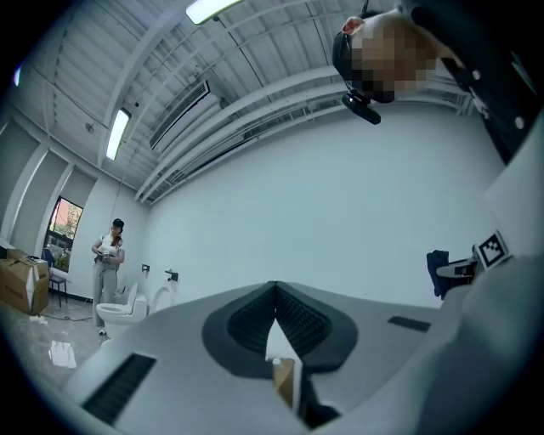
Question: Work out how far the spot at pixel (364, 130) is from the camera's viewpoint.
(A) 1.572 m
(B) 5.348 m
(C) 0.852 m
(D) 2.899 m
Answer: C

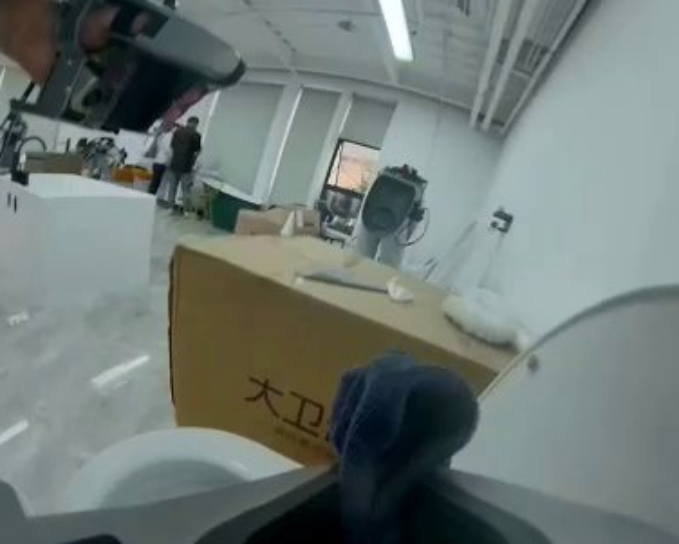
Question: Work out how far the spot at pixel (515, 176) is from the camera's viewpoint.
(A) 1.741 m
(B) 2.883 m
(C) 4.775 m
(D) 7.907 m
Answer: A

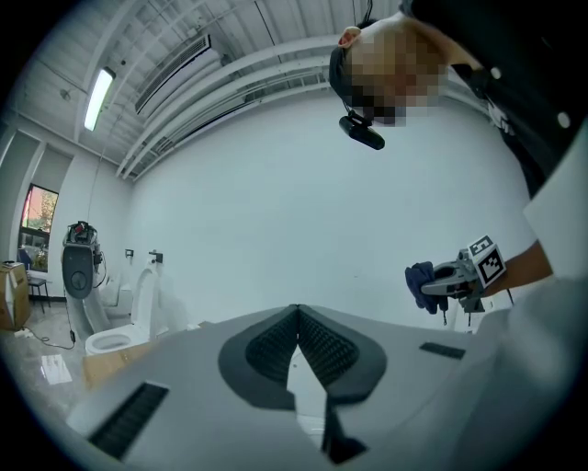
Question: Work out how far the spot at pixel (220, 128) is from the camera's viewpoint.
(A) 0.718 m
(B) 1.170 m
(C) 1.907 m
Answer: B

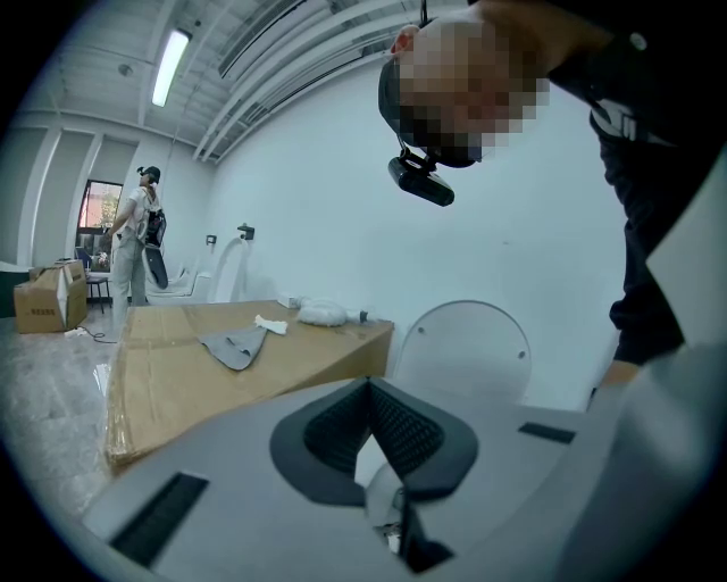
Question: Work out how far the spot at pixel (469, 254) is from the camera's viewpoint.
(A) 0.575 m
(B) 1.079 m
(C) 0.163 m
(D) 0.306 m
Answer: A

